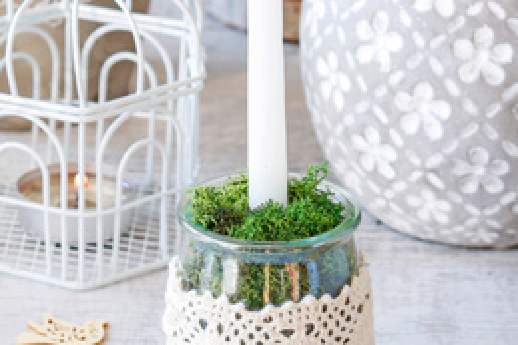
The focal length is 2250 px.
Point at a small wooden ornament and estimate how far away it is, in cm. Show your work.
Position in the image: (62, 334)
Edges: (18, 336), (104, 334)
Span in the image = √((104 - 18)² + (336 - 334)²) = 86 px
Real span ≈ 3.0 cm
Distance = focal length · real span / span in the image = 2250 · 3.0 / 86 = 78.5 cm
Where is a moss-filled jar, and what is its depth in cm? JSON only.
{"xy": [269, 334], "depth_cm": 69.8}
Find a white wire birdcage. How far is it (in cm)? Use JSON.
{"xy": [72, 98], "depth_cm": 92.3}
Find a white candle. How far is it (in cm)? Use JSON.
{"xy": [263, 44], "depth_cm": 69.5}
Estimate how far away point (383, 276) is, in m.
0.816
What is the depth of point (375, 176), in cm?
81.6
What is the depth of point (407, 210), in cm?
81.8
